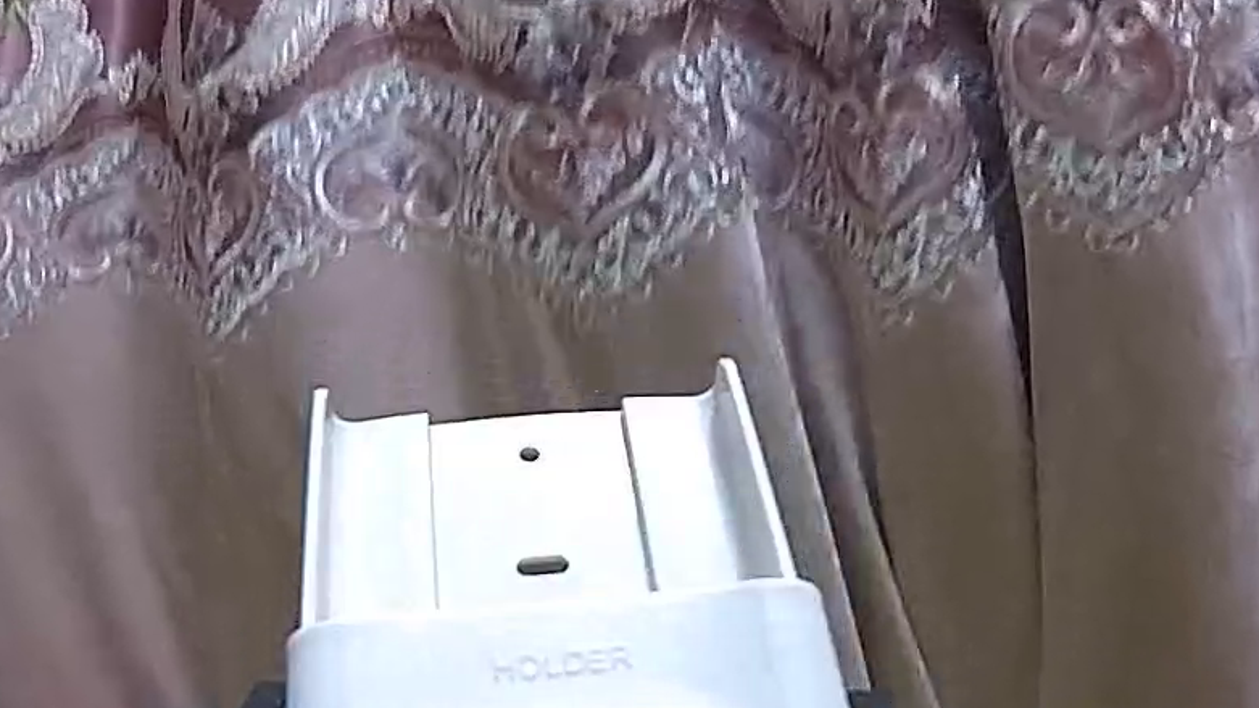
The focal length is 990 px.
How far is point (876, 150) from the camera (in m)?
0.56
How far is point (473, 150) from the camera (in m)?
0.67
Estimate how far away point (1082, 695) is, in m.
0.55
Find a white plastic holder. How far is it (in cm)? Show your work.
Location: (569, 705)
Opposite edges: (287, 673), (831, 634)
Span in pixels = sqrt((831 - 287)^2 + (673 - 634)^2) = 545 px
True span ≈ 5.8 cm
Distance = focal length * true span / span in pixels = 990 * 5.8 / 545 = 10.5 cm
